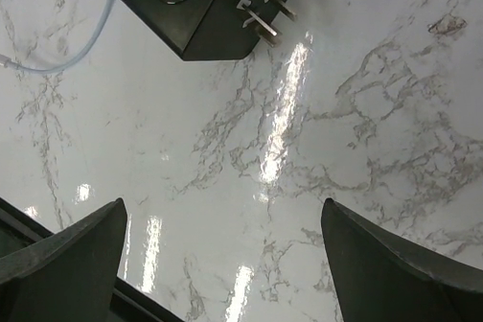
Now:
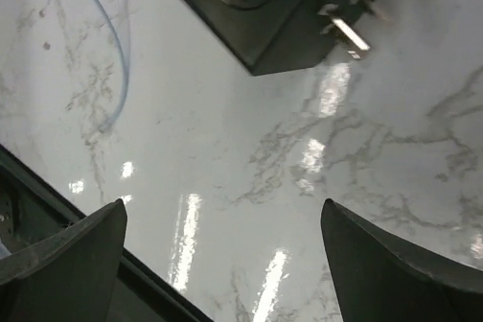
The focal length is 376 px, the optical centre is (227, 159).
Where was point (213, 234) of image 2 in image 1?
[164, 224]
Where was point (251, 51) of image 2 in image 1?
[181, 38]
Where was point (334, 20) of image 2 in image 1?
[251, 14]
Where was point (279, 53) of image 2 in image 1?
[205, 40]
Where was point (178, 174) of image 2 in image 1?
[129, 171]
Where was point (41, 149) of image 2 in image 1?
out of view
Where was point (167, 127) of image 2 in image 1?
[116, 127]
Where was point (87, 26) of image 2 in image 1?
[36, 37]
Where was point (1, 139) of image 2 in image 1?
out of view
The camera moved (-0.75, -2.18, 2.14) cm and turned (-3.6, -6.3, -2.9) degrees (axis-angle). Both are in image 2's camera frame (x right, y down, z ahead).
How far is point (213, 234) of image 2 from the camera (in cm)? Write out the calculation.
Same point in image 1: (164, 224)
Lens distortion: small
With the camera's turn undone = (164, 224) rotated by (3.6, 6.3, 2.9) degrees = (204, 197)
Disparity in y = 197 - 234 = -37 px
Pixels from centre = 197 - 159 = 38 px
Depth = (focal length · move down - pixels from centre · move ahead) / disparity = (376 · (-2.18) - 38 · 2.14) / (-37) = (-819.68 - 81.32) / (-37) = -901 / (-37) = 24.4 cm
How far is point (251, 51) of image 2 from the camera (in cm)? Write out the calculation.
Same point in image 1: (181, 38)
Lens distortion: small
With the camera's turn undone = (181, 38) rotated by (3.6, 6.3, 2.9) degrees = (229, 11)
Disparity in y = 11 - 51 = -40 px
Pixels from centre = 11 - 159 = -148 px
Depth = (focal length · move down - pixels from centre · move ahead) / disparity = (376 · (-2.18) - (-148) · 2.14) / (-40) = (-819.68 - (-316.72)) / (-40) = -502.96 / (-40) = 12.6 cm
